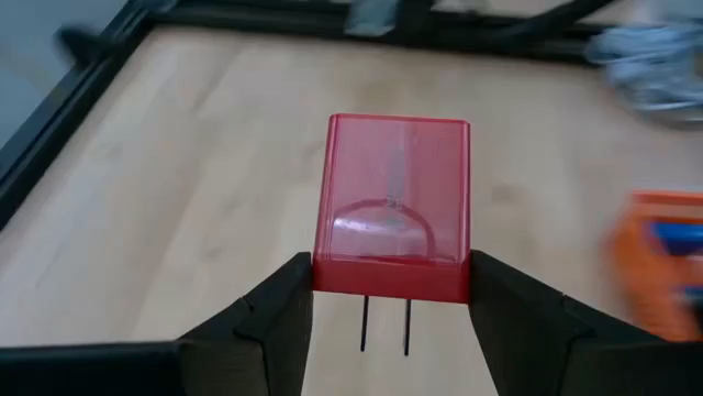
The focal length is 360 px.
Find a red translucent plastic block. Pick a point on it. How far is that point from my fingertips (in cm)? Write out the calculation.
Where the fingertips would meet: pixel (387, 264), depth ≈ 11.0 cm
Red translucent plastic block: pixel (391, 240), depth ≈ 9.4 cm
Ahead = object depth - fingertip depth = 9.4 - 11.0 = -1.6 cm
Right of the fingertips ≈ 0.0 cm
Down from the fingertips ≈ -0.9 cm
Distance = sqrt(ahead^2 + right^2 + down^2) = sqrt((-1.6)^2 + 0.0^2 + (-0.9)^2) = 1.8 cm
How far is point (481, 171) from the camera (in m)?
0.355
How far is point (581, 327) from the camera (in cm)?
6.1
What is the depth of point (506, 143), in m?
0.373
